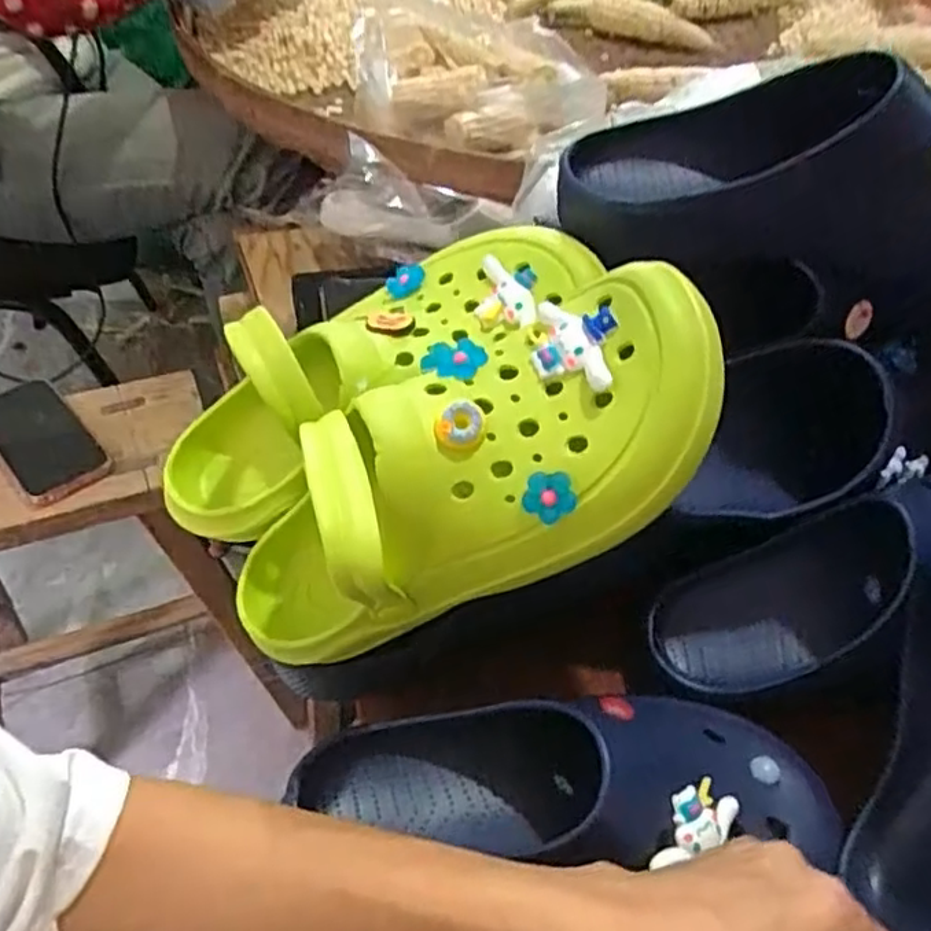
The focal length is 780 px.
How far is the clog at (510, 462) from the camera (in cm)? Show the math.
Endpoints: (243, 567), (723, 367)
Physical size ≈ 25.7 cm
Size in pixels = sqrt((723 - 243)^2 + (567 - 367)^2) = 520 px
Depth = focal length * physical size / size in pixels = 780 * 25.7 / 520 = 38.5 cm
